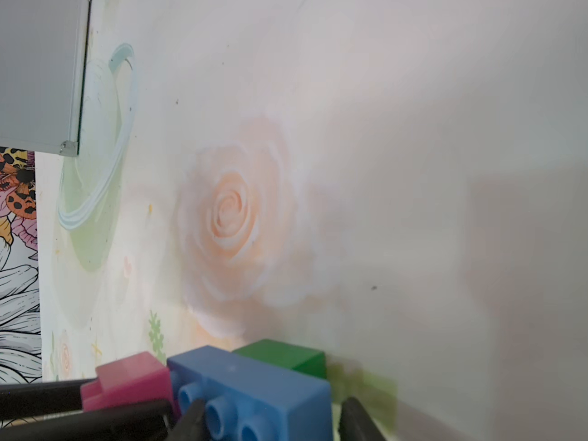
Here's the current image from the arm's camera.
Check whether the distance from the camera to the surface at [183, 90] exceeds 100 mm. yes
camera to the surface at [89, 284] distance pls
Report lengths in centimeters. Roughly 32.0 cm from the viewpoint.
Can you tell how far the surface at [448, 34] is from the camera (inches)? Somewhere near 3.6 in.
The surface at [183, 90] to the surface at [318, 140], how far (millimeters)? Estimated: 114 mm.
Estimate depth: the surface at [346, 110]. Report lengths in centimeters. That's 11.2 cm.
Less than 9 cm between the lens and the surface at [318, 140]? no
